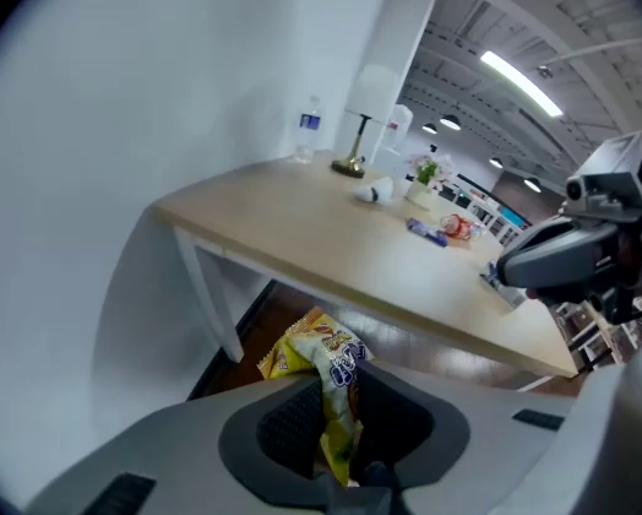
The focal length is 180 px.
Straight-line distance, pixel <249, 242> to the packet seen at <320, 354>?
18.3 centimetres

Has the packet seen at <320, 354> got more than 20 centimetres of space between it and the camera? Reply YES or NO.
NO

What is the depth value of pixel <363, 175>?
66.0 centimetres

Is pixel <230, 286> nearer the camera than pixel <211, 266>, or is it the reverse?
Pixel <211, 266>

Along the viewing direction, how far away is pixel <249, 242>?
23.4 centimetres

